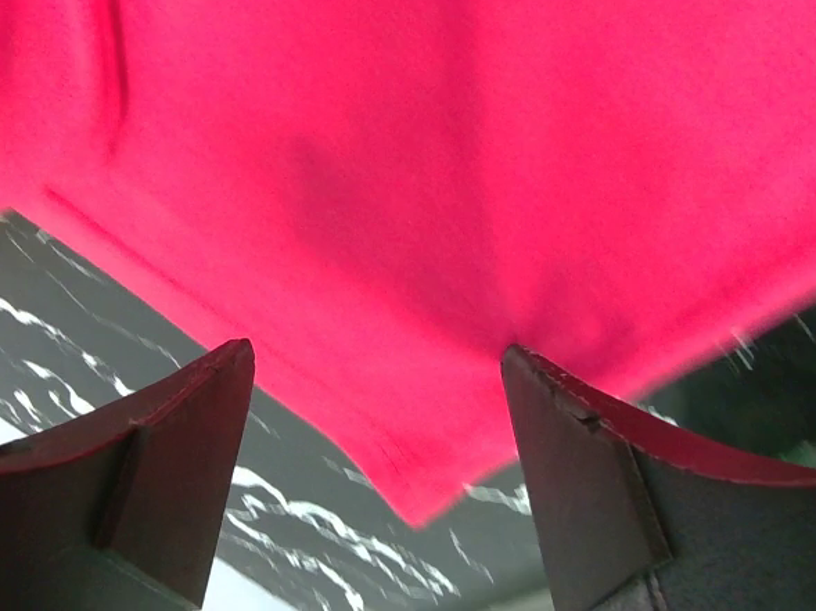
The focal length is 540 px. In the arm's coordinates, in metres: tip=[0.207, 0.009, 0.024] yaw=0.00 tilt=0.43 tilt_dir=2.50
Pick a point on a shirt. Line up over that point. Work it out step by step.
Shirt: at (396, 154)
Spot straight below the gripper: (397, 318)
Gap right in the picture ≈ -0.002 m
Gap up in the picture ≈ 0.051 m
Picture right, in the arm's axes = (cos(yaw), sin(yaw)) = (cos(0.00), sin(0.00)) = (1.000, 0.000)
Picture up, in the arm's axes = (-sin(yaw), cos(yaw)) = (0.000, 1.000)
Move = gap right * picture right + gap up * picture up = -0.002 * (1.000, 0.000) + 0.051 * (0.000, 1.000) = (-0.002, 0.051) m
New position = tip + move = (0.207, 0.009) + (-0.002, 0.051) = (0.205, 0.060) m
Length of the move = sqrt((-0.002)^2 + 0.051^2) = 0.051 m
Lined up already (within 0.02 m)? 0.051 >= 0.02, so no
